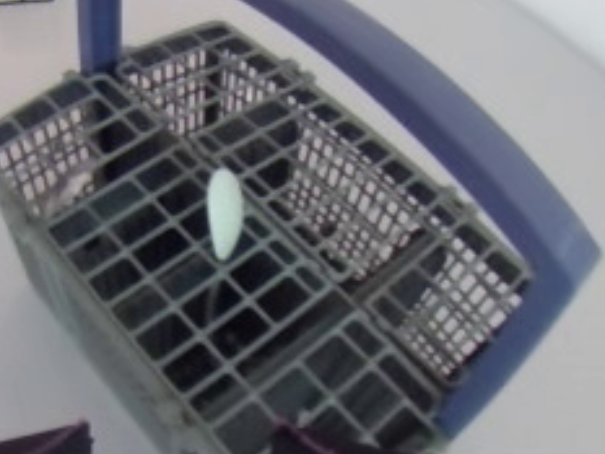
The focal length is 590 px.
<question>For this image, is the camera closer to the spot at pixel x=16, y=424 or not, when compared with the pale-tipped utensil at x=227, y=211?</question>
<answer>No</answer>
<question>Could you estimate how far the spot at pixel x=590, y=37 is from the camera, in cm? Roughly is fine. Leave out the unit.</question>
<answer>58</answer>
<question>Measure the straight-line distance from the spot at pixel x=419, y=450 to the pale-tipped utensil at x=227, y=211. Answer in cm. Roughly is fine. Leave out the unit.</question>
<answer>10</answer>
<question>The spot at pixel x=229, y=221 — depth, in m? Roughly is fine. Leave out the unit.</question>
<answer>0.20</answer>
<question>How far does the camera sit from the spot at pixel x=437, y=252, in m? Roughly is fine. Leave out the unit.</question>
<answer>0.23</answer>
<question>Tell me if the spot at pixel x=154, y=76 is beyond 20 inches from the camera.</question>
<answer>No</answer>
